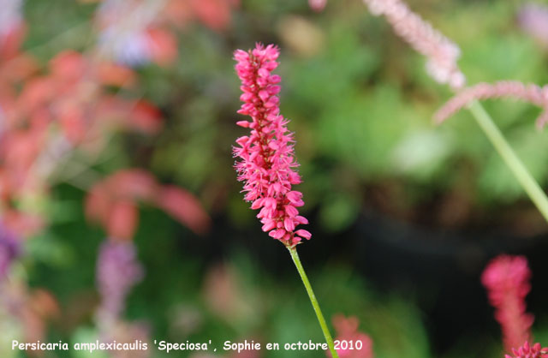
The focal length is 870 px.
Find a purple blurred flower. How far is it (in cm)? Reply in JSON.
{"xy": [116, 277], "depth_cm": 51.4}
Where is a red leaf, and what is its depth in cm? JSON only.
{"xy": [122, 220], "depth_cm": 72.5}
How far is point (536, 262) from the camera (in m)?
0.730
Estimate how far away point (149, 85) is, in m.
0.856
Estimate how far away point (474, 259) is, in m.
0.713
